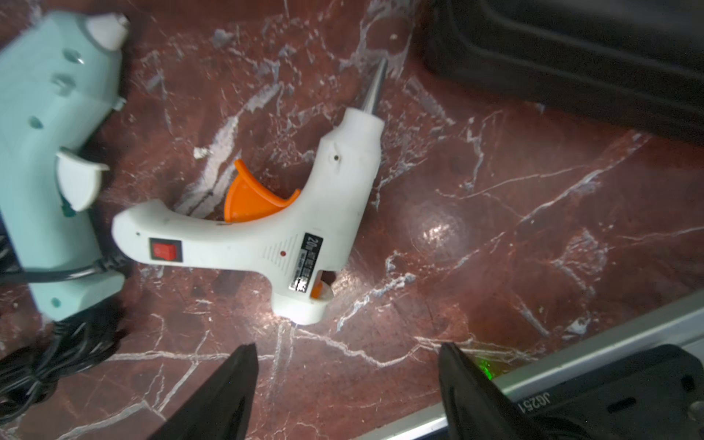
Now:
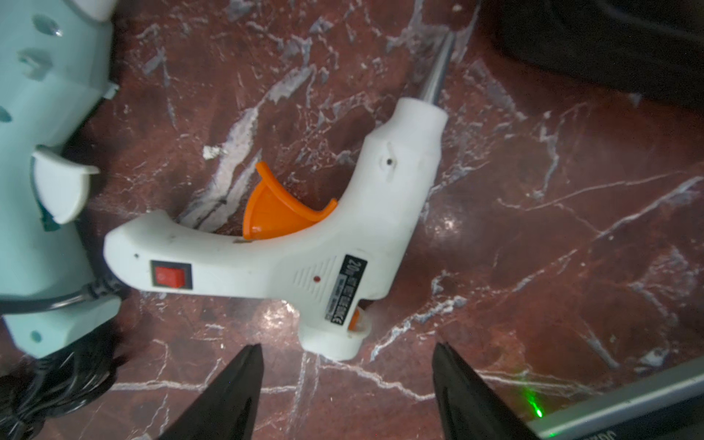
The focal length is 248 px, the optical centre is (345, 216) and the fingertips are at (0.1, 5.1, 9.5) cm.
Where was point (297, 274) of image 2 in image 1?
[266, 249]
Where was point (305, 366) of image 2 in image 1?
[281, 337]
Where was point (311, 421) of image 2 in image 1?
[287, 387]
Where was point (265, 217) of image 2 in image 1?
[242, 205]
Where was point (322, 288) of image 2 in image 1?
[288, 260]
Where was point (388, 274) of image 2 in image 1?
[342, 249]
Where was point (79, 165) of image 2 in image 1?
[93, 163]
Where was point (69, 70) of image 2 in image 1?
[88, 88]
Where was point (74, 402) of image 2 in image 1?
[83, 362]
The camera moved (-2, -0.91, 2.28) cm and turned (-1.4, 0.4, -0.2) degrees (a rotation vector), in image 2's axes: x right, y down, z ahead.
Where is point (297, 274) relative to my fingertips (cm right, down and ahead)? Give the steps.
In image 1: (266, 249)
Lens distortion: small
Corrected for the turn = (266, 249) rotated by (1.4, -0.4, 0.2) degrees = (264, 243)
Disparity in x = 264 - 297 = -33 px
Pixels from centre = 264 - 345 = -81 px
Depth = (focal length * move right - pixels from centre * move ahead) / disparity = (248 * (-2) - (-81) * 2.28) / (-33) = (-496 - (-184.68)) / (-33) = -311.32 / (-33) = 9.4 cm
Right of the camera ~ -1.9 cm
Down from the camera ~ 2.0 cm
From the fingertips = (right, down, depth) - fingertips = (-1.9, 2.0, 9.4) - (0.1, 5.1, 9.5) = (-2.0, -3.1, -0.1) cm
Is that point where the fingertips would close? no
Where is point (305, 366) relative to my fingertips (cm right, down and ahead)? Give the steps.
In image 1: (281, 337)
Lens distortion: small
Corrected for the turn = (281, 337) rotated by (1.4, -0.4, 0.2) degrees = (279, 330)
Disparity in y = 330 - 366 = -36 px
Pixels from centre = 330 - 216 = 114 px
Depth = (focal length * move down - pixels from centre * move ahead) / disparity = (248 * (-0.91) - 114 * 2.28) / (-36) = (-225.68 - 259.92) / (-36) = -485.6 / (-36) = 13.5 cm
Right of the camera ~ -2.2 cm
Down from the camera ~ 7.7 cm
From the fingertips = (right, down, depth) - fingertips = (-2.2, 7.7, 13.5) - (0.1, 5.1, 9.5) = (-2.3, 2.6, 4.0) cm
Is that point where the fingertips would close? no
